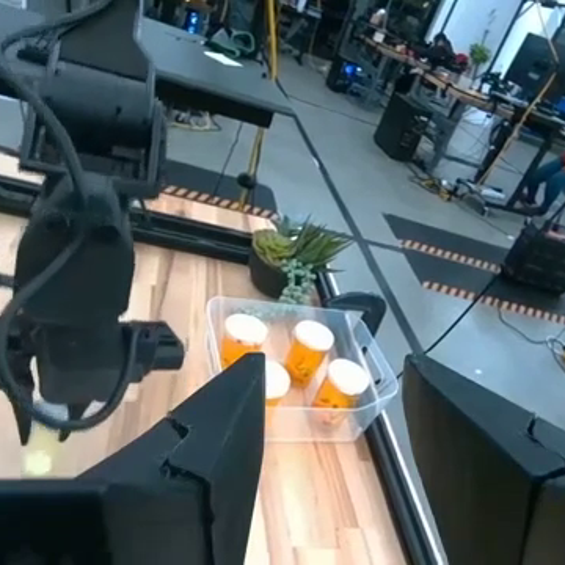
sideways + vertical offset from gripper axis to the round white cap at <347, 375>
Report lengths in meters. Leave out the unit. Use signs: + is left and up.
[-0.047, -0.224]

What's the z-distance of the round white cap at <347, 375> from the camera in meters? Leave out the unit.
0.541

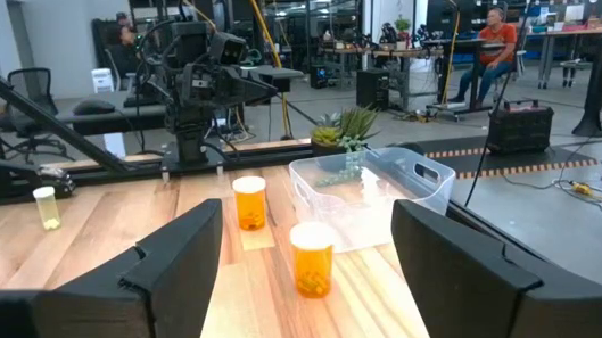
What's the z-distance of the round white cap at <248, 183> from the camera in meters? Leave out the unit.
0.515

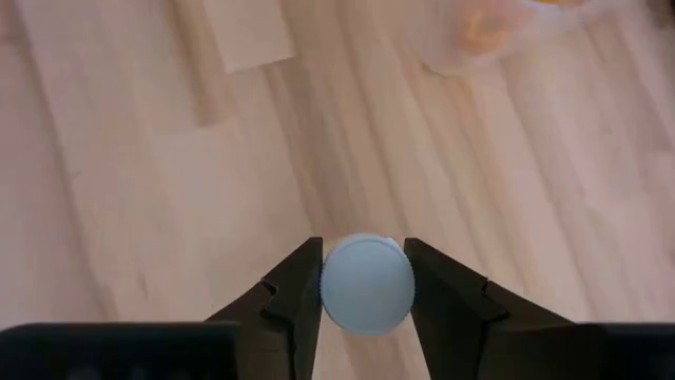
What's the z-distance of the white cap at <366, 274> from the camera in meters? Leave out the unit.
0.092

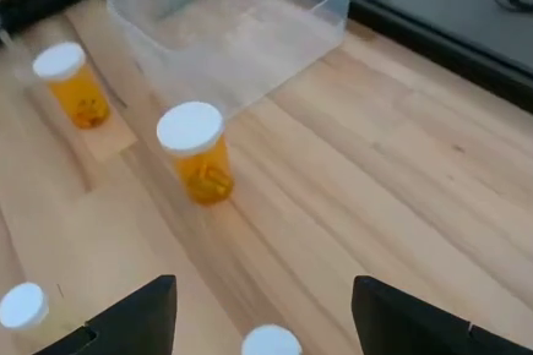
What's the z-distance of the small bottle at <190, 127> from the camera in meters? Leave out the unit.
0.266

